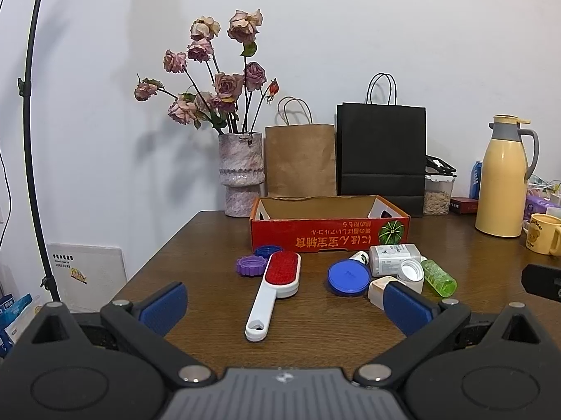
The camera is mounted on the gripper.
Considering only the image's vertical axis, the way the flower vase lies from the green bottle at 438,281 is up.
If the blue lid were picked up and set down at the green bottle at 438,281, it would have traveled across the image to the right.
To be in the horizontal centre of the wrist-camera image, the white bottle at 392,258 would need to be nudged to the left.
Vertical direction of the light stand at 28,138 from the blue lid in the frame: up
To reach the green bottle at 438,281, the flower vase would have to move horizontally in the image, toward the right.
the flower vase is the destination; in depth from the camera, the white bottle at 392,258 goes farther
